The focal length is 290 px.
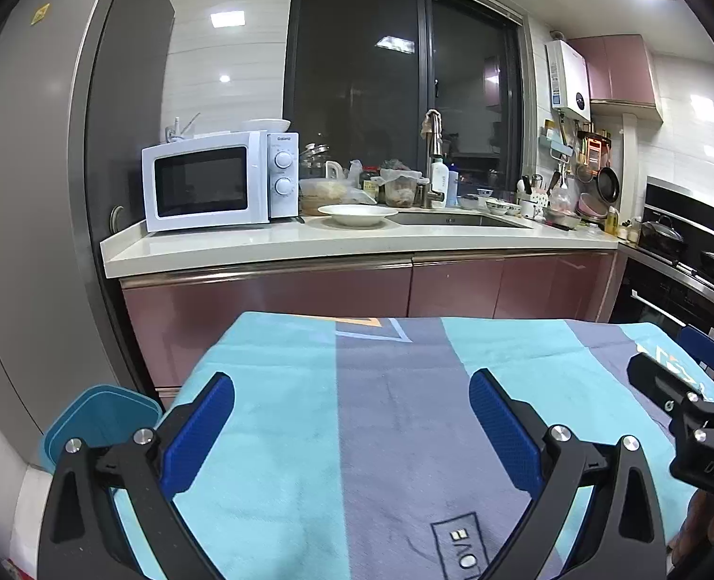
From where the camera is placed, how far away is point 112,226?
524 millimetres

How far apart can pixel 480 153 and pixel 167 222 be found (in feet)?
5.36

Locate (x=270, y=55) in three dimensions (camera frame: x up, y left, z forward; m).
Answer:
(0.940, 0.338, 0.846)

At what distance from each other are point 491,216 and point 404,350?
1.11 metres

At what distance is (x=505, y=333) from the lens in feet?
1.42

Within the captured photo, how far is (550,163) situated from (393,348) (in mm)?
1798

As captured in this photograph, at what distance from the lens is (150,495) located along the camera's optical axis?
0.133 ft

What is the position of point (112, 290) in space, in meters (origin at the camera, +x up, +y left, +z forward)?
(0.000, 0.587, 0.518)

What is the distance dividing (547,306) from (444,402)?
101.0cm

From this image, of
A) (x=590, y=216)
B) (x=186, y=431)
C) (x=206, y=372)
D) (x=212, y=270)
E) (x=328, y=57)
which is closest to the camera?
(x=186, y=431)

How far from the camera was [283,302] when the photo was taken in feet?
2.15

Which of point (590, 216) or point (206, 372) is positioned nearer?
point (206, 372)

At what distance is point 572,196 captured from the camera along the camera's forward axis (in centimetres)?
163.4

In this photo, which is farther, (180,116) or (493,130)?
(493,130)

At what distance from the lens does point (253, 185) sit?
666 mm

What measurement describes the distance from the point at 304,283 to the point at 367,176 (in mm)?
739

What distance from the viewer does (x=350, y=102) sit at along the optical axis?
1.14 meters

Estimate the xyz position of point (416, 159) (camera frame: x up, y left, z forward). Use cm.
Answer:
(65.1, -29.8, 133.6)

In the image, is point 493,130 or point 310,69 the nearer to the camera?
point 310,69

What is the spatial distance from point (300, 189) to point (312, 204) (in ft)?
0.32

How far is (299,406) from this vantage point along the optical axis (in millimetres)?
293

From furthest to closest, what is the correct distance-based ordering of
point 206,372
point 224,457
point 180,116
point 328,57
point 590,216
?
point 590,216, point 328,57, point 180,116, point 206,372, point 224,457

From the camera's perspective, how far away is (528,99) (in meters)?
1.33
